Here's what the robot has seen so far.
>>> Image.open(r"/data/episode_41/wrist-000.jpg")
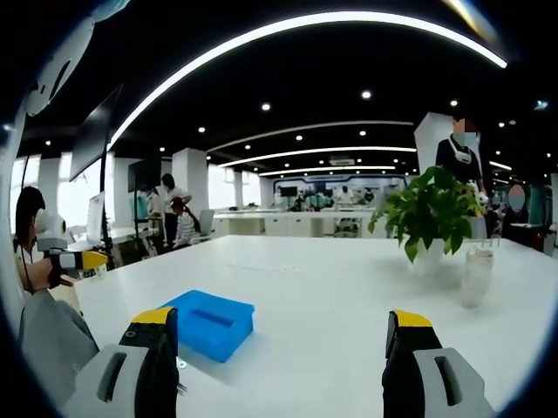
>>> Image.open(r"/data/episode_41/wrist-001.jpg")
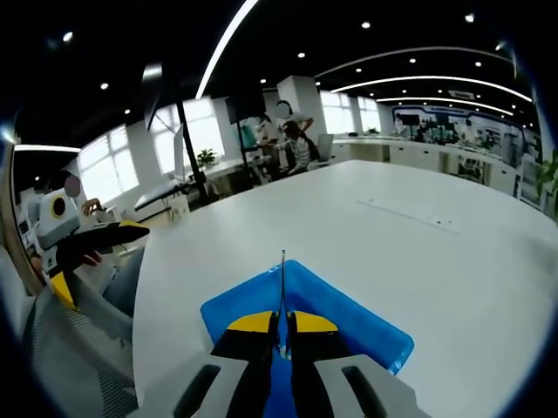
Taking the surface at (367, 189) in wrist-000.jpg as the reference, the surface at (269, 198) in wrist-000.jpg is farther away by 0.75 metres.
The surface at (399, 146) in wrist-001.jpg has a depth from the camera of 2.01 metres.
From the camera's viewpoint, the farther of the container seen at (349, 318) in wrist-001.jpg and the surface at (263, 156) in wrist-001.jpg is the surface at (263, 156) in wrist-001.jpg.
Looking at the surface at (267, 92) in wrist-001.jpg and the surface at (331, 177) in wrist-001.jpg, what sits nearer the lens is the surface at (331, 177) in wrist-001.jpg.
